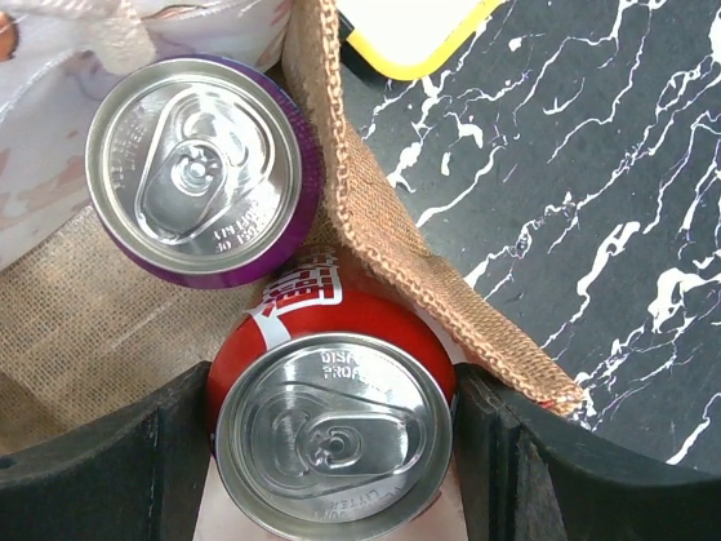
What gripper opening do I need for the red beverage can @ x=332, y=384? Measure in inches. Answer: 2.4 in
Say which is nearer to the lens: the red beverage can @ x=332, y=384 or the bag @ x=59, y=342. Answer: the red beverage can
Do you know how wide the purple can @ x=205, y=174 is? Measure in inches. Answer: 2.2 in
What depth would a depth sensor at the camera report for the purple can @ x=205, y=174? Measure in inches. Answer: 4.7 in
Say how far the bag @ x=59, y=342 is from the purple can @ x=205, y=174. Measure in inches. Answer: 6.4 in
